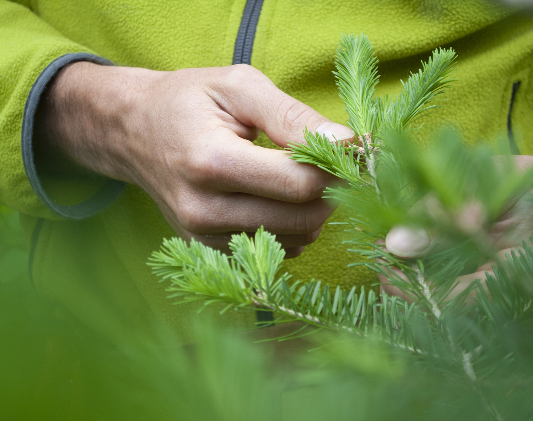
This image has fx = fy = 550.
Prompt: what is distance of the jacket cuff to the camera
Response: Around 36.6 cm.

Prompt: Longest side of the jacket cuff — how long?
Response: Around 10.5 cm.

